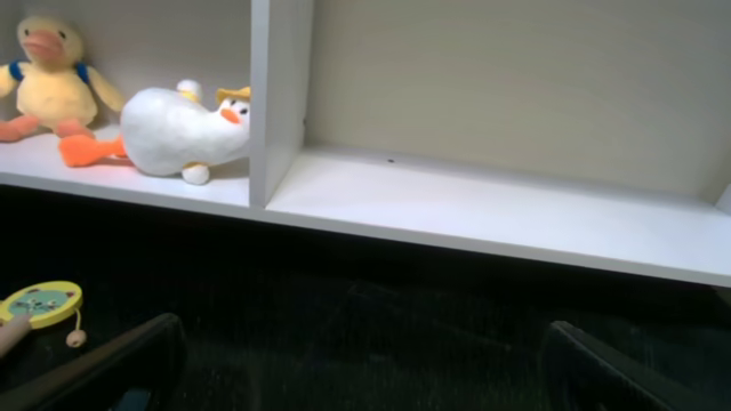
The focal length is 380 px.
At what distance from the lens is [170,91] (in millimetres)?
324

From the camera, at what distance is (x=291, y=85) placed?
1.152 feet

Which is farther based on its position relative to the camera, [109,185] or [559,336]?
[109,185]

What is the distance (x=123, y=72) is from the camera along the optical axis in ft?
1.378

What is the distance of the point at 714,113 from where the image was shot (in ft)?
1.480

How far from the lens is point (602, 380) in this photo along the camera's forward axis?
73 mm

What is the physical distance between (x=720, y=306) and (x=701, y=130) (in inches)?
8.35

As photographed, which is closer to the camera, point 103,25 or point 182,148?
point 182,148

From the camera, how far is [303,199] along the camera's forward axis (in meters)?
0.336

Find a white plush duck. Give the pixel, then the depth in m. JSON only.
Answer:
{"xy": [177, 130], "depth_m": 0.311}

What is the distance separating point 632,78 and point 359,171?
34.1 cm

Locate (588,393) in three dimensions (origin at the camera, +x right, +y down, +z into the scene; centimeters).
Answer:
(4.7, 3.8, 7.7)

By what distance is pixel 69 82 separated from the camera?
37.4 centimetres

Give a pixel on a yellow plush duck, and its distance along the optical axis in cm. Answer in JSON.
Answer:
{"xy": [49, 74], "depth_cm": 36.6}

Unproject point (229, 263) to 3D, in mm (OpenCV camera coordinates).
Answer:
(-140, 56, 390)

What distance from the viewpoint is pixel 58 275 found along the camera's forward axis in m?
0.347

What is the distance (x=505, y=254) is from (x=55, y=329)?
1.181ft

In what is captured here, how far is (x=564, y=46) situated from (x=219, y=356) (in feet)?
1.560
